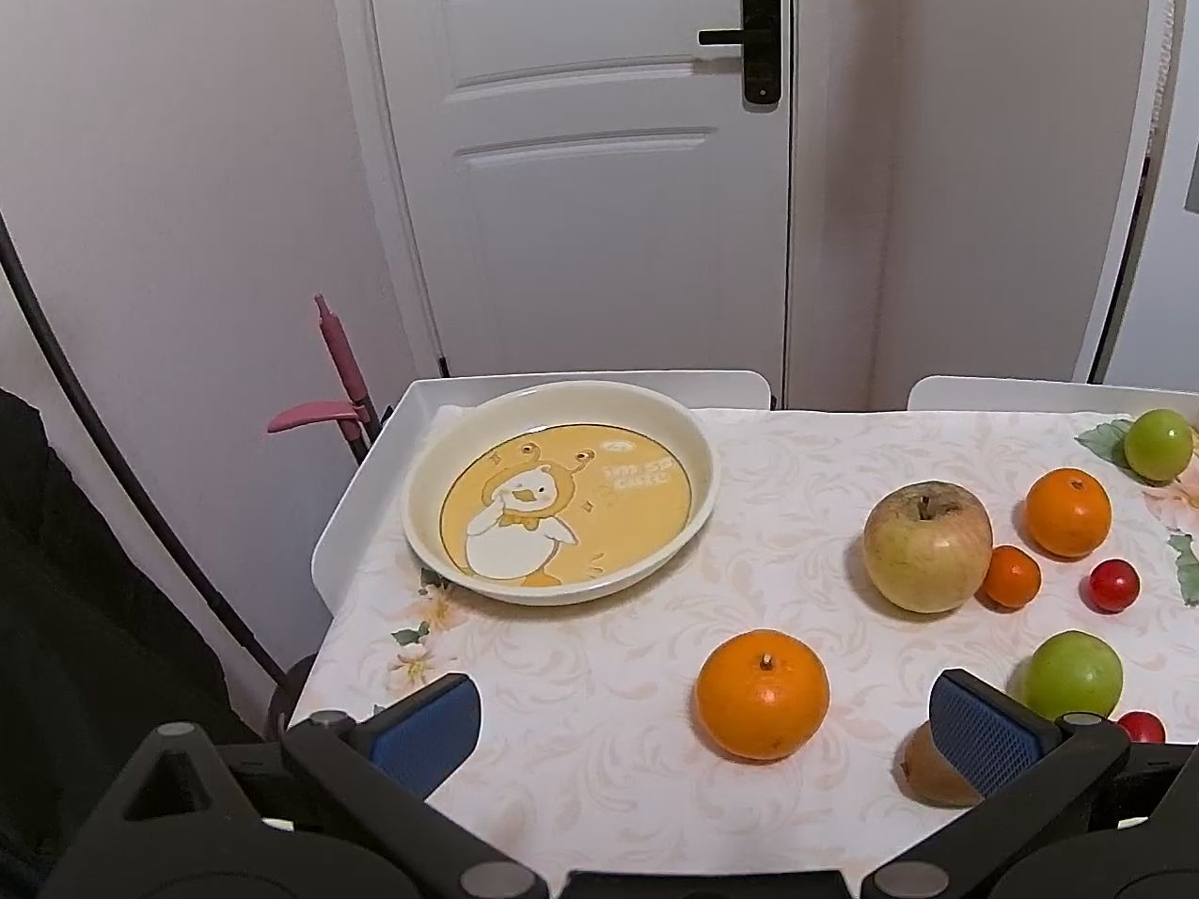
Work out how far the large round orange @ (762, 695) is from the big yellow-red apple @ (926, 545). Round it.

Roughly 12 cm

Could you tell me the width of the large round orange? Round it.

Roughly 6 cm

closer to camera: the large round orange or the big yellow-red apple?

The large round orange

